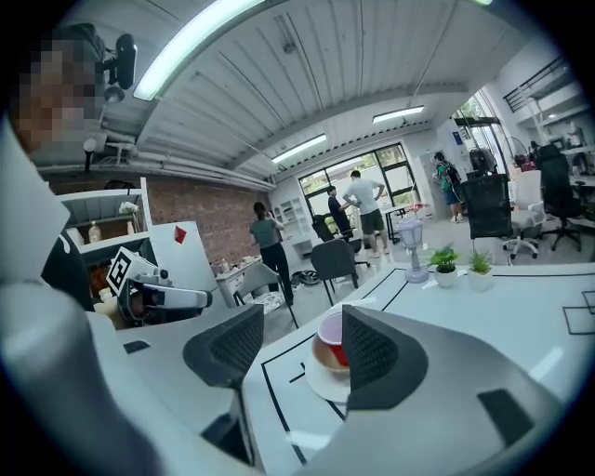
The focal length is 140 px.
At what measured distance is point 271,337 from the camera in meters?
1.370

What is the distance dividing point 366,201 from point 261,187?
9.635 ft

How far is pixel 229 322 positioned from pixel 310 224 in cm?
422.1

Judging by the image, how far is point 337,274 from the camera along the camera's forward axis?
136.0cm

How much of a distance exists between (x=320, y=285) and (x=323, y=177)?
3409 mm

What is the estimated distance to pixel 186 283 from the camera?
1162mm

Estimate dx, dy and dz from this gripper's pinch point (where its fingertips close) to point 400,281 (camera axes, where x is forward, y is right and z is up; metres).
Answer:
(0.258, 0.319, -0.077)

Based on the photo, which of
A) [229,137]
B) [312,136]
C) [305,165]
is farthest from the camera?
[305,165]

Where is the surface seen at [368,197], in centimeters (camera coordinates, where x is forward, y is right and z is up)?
(230.8, 126.3, 73.5)

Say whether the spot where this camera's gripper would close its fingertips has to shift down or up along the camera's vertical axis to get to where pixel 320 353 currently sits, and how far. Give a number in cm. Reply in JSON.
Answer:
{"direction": "down", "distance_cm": 13.9}

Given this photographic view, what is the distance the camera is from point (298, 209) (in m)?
4.255

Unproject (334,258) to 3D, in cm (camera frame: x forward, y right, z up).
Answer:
(132.4, 35.0, -19.6)

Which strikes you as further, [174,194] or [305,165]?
[305,165]

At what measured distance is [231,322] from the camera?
7.4cm

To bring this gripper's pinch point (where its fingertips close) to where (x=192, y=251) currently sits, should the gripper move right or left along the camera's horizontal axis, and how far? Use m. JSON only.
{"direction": "left", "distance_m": 1.140}

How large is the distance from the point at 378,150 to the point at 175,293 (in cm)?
522.9

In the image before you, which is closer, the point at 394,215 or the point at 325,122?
the point at 325,122

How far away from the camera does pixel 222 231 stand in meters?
2.530

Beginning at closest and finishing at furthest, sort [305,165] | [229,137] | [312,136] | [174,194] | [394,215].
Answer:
[174,194], [229,137], [312,136], [394,215], [305,165]

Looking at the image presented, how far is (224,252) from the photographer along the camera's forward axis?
244.3cm

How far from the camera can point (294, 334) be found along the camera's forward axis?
0.322 metres

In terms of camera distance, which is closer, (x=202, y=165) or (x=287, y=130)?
(x=202, y=165)

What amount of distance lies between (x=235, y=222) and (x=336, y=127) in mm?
3130

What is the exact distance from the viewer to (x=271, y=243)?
6.708ft

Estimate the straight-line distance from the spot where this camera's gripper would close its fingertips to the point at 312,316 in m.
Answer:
1.690

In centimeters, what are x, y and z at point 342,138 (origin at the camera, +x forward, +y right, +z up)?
(319.1, 118.9, 268.3)

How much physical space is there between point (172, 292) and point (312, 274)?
2.519m
